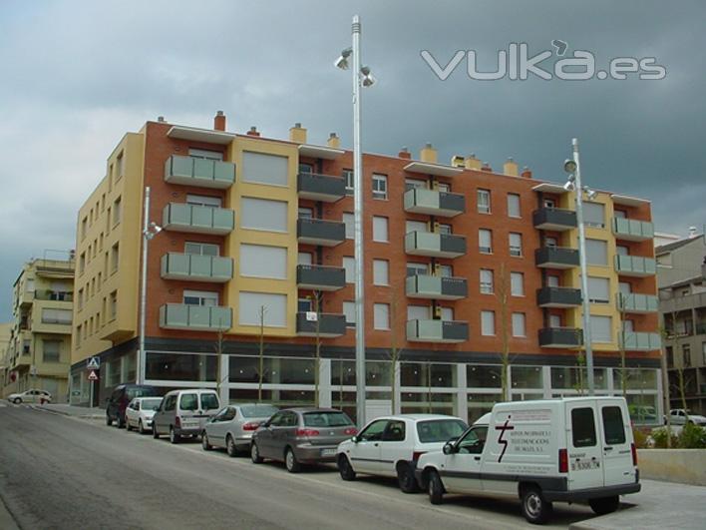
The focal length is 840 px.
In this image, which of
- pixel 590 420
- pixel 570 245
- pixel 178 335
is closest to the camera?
pixel 590 420

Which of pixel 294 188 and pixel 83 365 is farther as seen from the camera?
pixel 83 365

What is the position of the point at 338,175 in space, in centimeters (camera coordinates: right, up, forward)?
(-82, 509, 4775)

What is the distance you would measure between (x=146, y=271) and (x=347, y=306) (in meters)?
11.4

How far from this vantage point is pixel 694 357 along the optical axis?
68796 mm

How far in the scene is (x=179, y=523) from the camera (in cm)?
1111

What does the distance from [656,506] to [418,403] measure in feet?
112

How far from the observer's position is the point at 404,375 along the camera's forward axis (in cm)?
4737

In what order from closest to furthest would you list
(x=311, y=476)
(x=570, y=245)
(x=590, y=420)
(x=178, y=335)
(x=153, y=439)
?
1. (x=590, y=420)
2. (x=311, y=476)
3. (x=153, y=439)
4. (x=178, y=335)
5. (x=570, y=245)

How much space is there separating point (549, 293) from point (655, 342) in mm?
8838

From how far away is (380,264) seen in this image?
4794cm

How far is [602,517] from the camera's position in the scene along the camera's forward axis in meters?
12.2

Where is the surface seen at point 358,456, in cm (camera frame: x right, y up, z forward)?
(11, -390, 1716)

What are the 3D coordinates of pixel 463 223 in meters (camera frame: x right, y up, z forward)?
(6.65, 2.53, 50.84)

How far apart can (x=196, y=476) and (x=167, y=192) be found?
2858cm

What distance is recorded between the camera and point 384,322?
4741 cm

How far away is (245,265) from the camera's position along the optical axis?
4388 centimetres

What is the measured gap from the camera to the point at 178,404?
2661cm

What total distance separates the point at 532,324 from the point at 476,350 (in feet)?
15.0

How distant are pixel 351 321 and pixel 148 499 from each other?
33.2 metres

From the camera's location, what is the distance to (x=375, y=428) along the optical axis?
56.1ft
